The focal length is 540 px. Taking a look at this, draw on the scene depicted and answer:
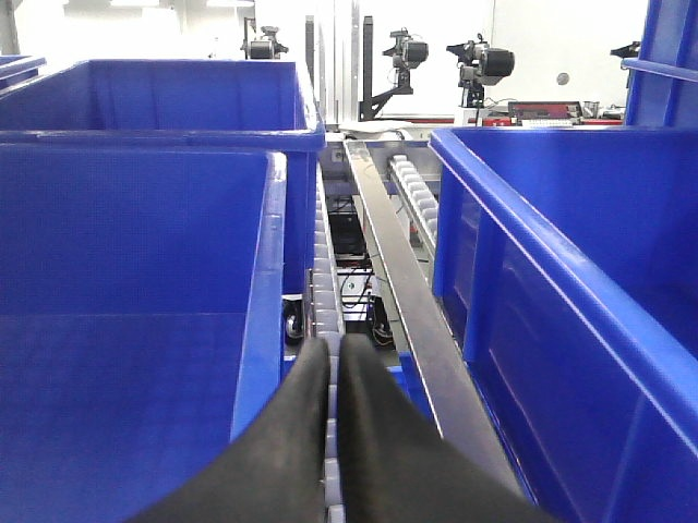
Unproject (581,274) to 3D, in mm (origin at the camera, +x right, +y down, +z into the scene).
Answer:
(112, 17, 247)

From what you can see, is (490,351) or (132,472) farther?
(490,351)

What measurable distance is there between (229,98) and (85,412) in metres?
0.612

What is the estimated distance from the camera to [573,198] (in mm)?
523

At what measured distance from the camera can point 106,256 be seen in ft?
1.548

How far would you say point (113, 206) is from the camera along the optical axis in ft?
1.488

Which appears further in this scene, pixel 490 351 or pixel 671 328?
pixel 671 328

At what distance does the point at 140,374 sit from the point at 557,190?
0.407 metres

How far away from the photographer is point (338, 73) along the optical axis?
2221 mm

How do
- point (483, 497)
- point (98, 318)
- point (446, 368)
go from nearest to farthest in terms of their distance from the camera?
point (483, 497) → point (446, 368) → point (98, 318)

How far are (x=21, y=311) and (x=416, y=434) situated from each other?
0.505 meters

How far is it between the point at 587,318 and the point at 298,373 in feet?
0.578

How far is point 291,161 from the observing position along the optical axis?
0.476 meters

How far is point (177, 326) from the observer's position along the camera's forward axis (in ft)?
1.576

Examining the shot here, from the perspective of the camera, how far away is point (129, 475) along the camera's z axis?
33.9 centimetres

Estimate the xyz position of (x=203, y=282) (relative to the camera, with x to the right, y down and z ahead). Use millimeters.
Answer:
(-120, 41, 487)

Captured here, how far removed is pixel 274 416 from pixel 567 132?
0.484 m

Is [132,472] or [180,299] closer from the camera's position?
[132,472]

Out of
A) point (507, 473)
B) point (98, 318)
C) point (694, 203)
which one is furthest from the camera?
point (694, 203)

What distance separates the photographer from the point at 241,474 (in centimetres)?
6.7

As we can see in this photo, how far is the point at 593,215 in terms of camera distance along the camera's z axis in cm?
53.3

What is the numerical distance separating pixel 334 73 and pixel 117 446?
2.034 meters

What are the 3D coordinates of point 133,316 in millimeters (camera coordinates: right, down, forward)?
(-185, 72, 493)
